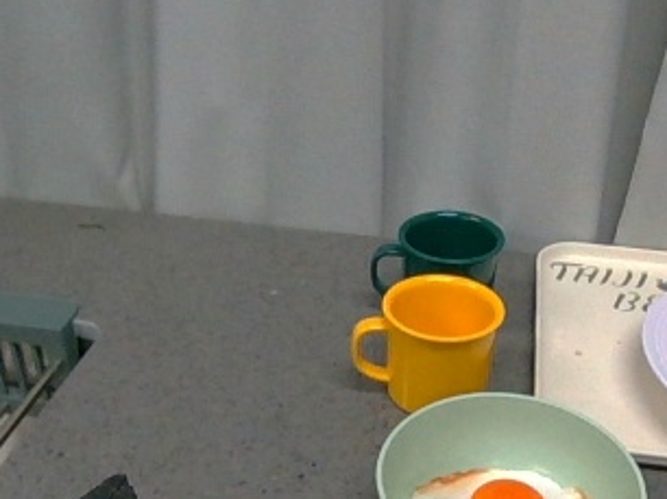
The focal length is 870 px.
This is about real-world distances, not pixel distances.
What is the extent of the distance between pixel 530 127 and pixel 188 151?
29.6 cm

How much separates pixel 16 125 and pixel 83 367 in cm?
29.3

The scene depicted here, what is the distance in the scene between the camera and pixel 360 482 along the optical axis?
19.49 inches

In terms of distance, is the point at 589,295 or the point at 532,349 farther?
the point at 589,295

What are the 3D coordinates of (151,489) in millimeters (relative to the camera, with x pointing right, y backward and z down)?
(-103, -493, 136)

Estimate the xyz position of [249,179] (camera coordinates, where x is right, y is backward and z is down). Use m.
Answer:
(-0.072, -0.786, -0.059)

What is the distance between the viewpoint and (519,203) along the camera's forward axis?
73.8 cm

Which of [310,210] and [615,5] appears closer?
[615,5]

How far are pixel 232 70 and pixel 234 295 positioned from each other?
0.613 ft

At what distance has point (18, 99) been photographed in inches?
31.17

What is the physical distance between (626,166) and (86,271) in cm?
45.3

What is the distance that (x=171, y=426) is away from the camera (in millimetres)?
547

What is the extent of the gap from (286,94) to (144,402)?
0.965 feet

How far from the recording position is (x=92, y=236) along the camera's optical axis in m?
0.79

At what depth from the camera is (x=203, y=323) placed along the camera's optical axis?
25.77 inches

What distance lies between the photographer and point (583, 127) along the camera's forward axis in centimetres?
69.2

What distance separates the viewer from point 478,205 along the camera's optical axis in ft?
2.48

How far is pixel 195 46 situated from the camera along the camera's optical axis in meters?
0.74

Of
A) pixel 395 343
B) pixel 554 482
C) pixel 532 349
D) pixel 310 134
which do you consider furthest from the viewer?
pixel 310 134

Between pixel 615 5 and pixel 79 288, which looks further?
pixel 79 288

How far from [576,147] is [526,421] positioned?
306 mm

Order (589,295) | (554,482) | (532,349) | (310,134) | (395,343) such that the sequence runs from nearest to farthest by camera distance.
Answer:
(554,482) < (395,343) < (532,349) < (589,295) < (310,134)

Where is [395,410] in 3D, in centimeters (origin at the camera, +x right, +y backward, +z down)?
(4.0, -55.6, 10.4)
